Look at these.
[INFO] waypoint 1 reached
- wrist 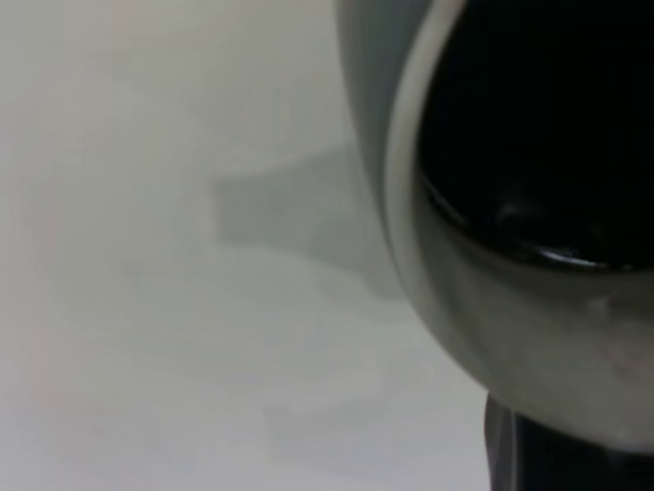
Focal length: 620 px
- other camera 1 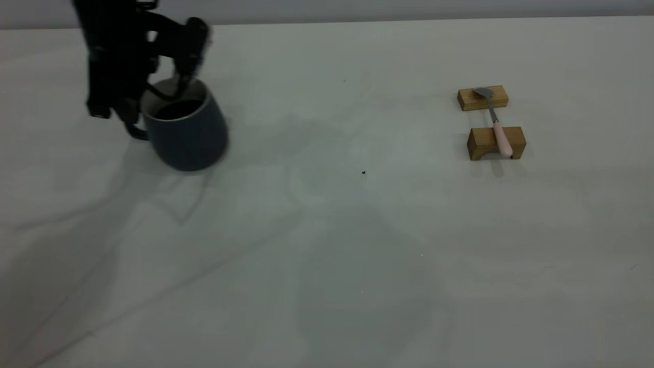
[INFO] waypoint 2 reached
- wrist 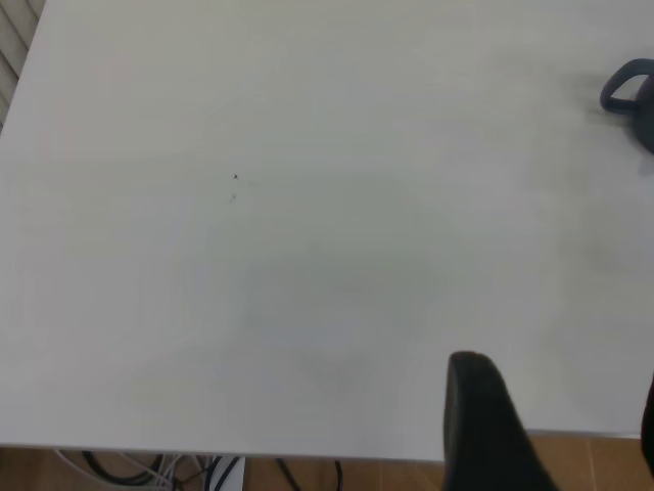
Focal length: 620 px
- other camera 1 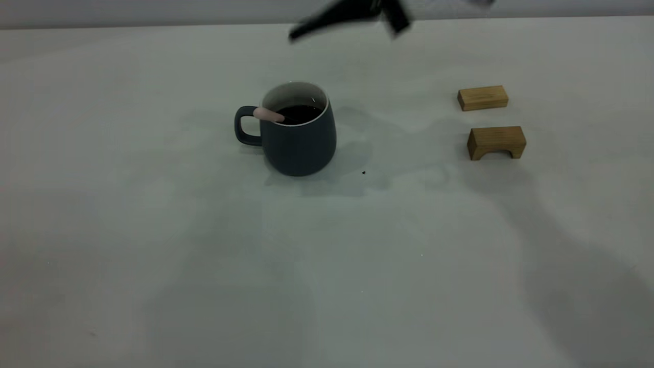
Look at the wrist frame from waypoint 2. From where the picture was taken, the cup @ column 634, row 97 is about 59.4 centimetres away.
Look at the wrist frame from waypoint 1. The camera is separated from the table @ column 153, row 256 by 21.5 centimetres.
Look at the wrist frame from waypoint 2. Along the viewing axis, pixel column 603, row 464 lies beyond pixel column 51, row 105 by 92.1 centimetres.
